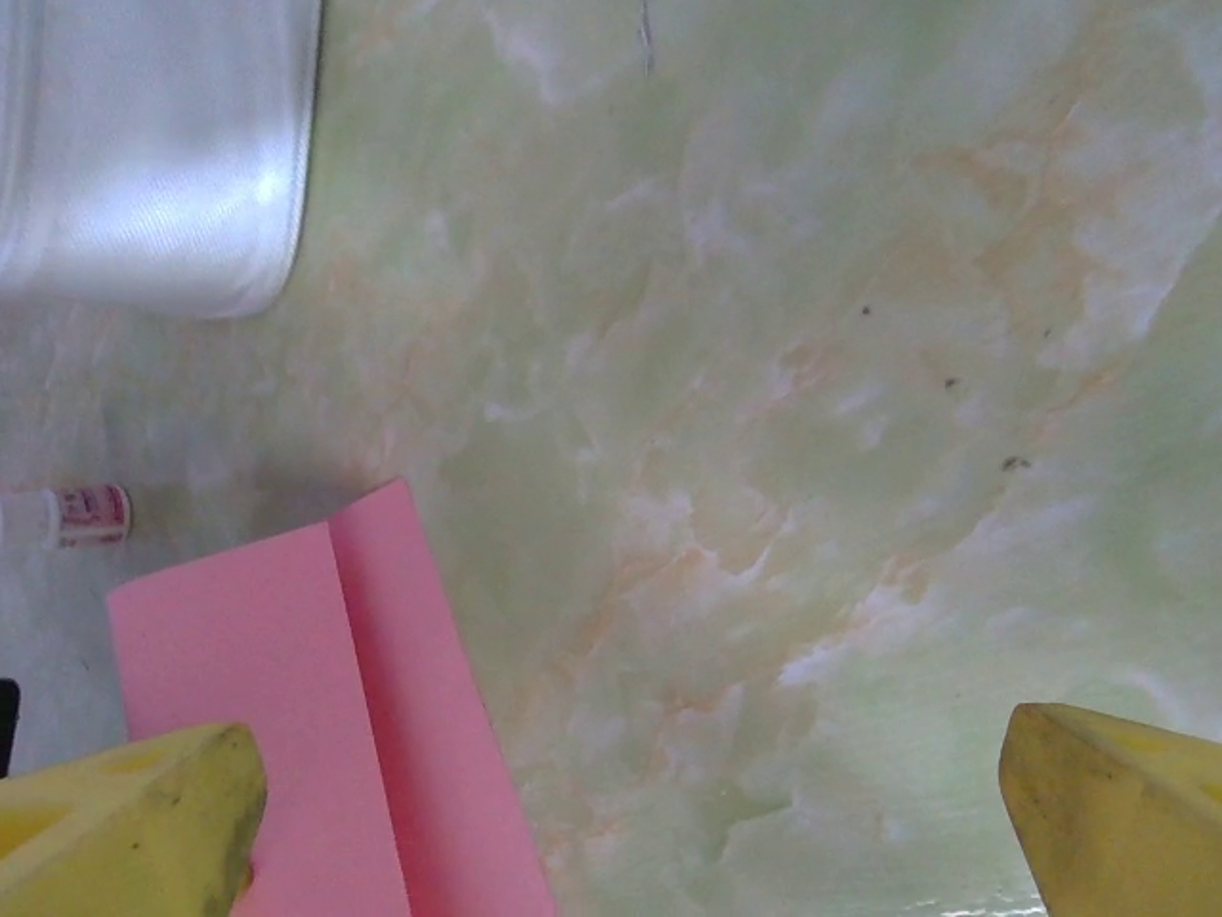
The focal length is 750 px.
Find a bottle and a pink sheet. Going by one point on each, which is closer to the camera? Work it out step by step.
Bottle: pixel (69, 516), depth ≈ 34.1 cm
Pink sheet: pixel (270, 635), depth ≈ 21.8 cm
Compare the depths: 21.8 < 34.1
Closer: pink sheet
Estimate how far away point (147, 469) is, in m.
0.350
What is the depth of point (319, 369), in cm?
26.6
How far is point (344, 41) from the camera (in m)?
0.250
